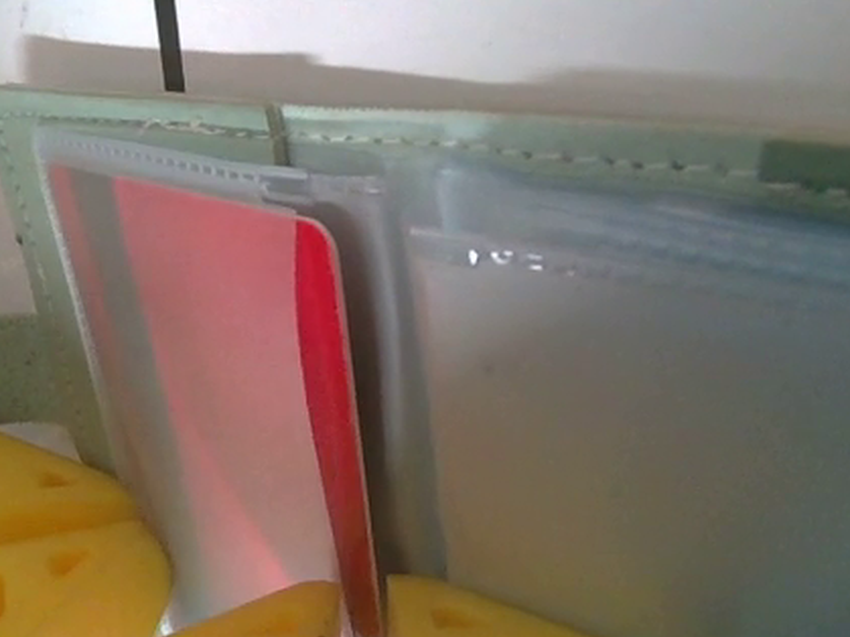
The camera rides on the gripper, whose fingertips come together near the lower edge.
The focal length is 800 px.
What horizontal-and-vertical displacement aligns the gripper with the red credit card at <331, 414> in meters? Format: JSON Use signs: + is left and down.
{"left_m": 0.004, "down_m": -0.025}

